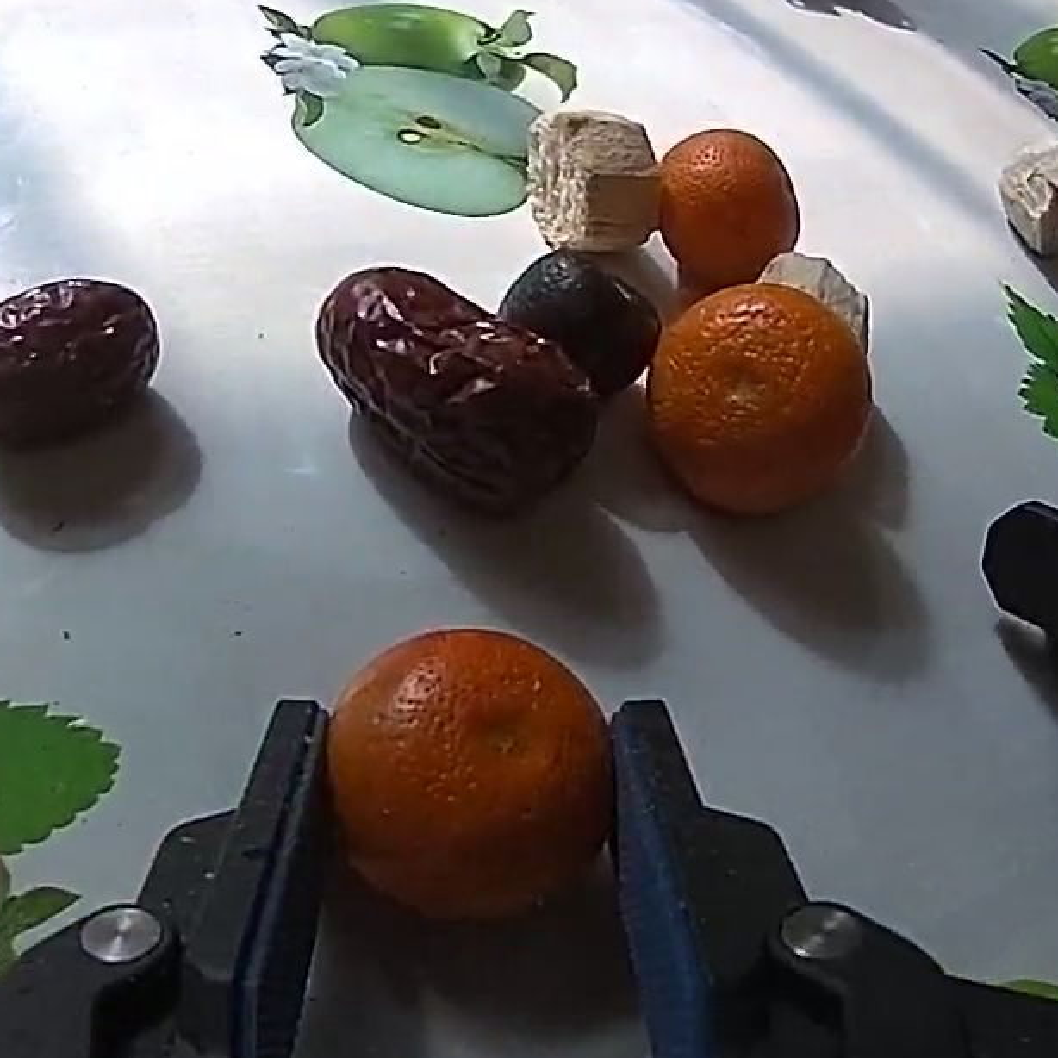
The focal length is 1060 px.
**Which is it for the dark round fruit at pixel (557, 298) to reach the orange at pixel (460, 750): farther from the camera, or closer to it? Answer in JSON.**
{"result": "closer"}

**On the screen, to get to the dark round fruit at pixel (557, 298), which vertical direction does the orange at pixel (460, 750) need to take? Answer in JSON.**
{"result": "up"}

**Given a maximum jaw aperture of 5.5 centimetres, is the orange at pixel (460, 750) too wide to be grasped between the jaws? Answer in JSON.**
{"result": false}

